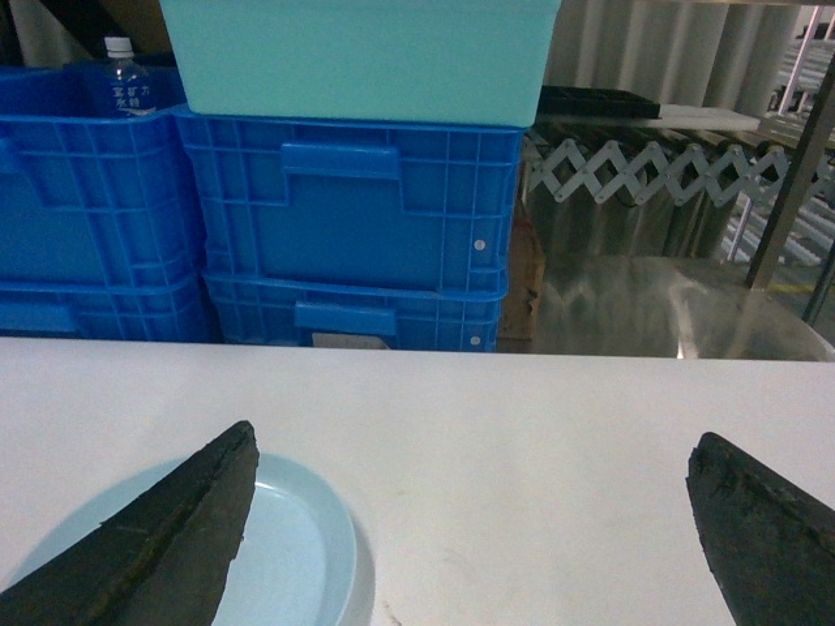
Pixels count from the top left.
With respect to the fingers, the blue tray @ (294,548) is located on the left.
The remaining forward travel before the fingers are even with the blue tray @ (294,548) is 13 cm.
